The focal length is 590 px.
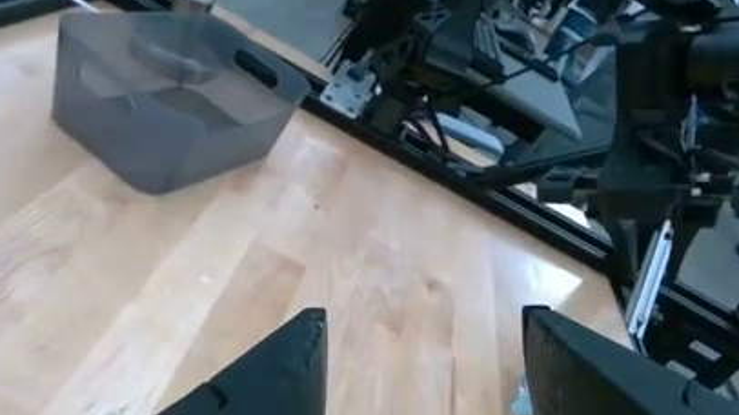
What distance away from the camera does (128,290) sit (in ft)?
1.227

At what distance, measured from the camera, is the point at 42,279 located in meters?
0.349

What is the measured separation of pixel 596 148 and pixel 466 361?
0.351 metres

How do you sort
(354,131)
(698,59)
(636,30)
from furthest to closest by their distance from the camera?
(354,131), (636,30), (698,59)

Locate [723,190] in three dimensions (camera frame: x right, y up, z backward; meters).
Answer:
(0.254, 0.012, -0.422)

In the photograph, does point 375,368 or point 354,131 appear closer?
point 375,368

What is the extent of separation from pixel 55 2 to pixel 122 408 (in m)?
0.470

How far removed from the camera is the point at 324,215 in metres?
0.558

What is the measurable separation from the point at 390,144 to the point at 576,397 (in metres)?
0.656

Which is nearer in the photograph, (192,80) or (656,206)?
(656,206)

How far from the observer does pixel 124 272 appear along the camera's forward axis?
0.385 meters

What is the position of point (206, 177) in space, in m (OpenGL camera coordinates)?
(-0.139, 0.025, -0.504)

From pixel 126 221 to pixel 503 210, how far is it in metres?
0.474

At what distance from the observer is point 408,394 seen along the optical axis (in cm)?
42.2

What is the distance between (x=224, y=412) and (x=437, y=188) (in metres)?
0.674

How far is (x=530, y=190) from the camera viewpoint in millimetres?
832

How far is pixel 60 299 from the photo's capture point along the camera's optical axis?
344 millimetres

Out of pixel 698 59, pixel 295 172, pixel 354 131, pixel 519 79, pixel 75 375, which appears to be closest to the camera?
pixel 75 375

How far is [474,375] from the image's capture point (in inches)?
18.70

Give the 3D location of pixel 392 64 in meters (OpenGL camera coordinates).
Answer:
(0.027, 0.169, -0.705)

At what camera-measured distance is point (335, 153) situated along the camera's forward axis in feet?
2.197

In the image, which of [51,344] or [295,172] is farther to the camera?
[295,172]

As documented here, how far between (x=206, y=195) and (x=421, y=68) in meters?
0.317
